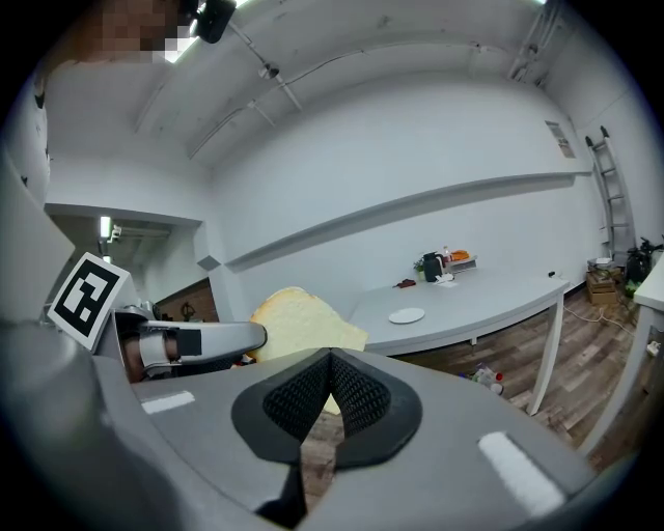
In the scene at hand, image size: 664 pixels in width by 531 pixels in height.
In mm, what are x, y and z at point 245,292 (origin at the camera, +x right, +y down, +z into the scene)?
(-1150, 355, 1897)

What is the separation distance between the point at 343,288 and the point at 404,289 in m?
0.580

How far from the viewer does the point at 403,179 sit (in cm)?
115.8

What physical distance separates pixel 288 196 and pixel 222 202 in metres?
1.110

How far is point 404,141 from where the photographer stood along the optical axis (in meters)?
1.125

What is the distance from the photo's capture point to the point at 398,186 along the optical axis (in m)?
1.172

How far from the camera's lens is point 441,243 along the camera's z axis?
1.206m

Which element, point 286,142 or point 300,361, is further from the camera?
point 286,142

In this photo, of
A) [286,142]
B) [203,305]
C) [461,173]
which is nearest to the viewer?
[461,173]

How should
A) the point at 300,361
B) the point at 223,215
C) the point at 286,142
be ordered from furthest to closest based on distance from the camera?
the point at 223,215 > the point at 286,142 > the point at 300,361

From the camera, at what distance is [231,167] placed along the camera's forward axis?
1.731 metres

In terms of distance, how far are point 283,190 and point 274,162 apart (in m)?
0.415

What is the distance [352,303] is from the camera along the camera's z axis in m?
1.473

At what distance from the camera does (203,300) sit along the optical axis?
7.600ft

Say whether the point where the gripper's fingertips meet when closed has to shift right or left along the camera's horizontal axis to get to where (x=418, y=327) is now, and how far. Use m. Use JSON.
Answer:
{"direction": "right", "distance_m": 0.314}

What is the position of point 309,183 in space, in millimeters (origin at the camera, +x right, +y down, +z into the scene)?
(-223, -809, 1411)

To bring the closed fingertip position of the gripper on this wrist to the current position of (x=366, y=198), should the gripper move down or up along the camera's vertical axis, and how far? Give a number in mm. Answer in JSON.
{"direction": "up", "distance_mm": 629}

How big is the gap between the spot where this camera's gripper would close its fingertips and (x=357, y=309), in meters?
0.864

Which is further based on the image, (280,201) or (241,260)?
(241,260)

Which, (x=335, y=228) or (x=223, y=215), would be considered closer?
(x=335, y=228)

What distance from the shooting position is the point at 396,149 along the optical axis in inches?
45.35

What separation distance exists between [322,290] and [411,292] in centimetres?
87.1

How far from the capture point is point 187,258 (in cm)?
218.0

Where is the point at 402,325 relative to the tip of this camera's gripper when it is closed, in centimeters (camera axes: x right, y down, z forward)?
(27.7, 17.7, 45.4)

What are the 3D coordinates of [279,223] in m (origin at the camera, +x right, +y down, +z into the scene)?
(-0.541, -0.436, 1.525)

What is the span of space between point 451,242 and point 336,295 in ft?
3.847

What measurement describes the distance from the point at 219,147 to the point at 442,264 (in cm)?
294.0
